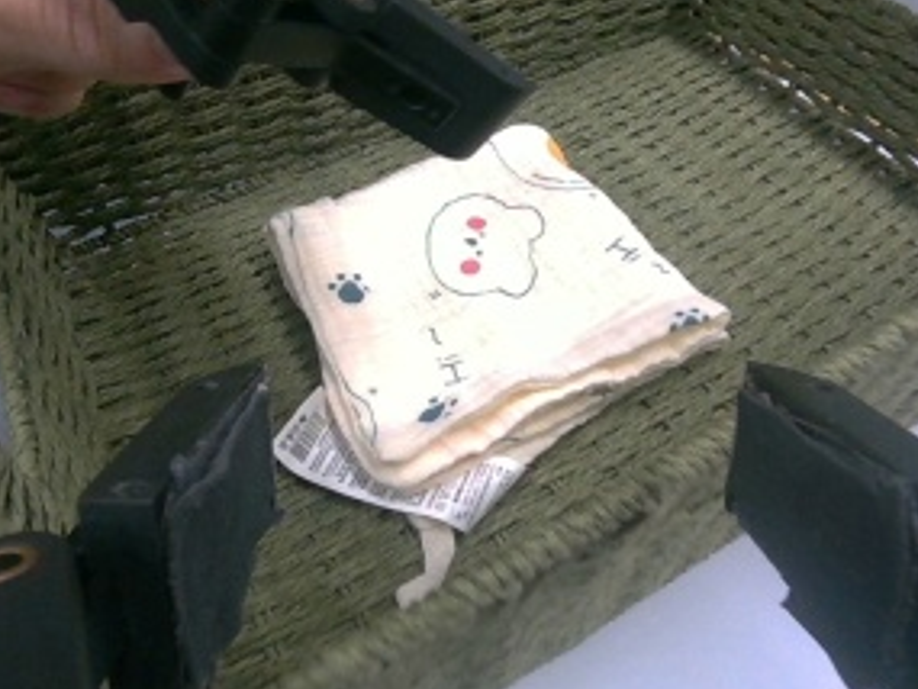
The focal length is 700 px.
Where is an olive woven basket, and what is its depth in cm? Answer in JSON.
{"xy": [793, 159], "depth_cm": 34.2}
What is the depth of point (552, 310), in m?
0.267
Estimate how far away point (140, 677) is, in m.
0.070
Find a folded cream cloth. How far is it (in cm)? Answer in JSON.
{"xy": [494, 326], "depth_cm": 26.5}
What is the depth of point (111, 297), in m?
0.304
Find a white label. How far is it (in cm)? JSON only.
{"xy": [320, 452], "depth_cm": 24.3}
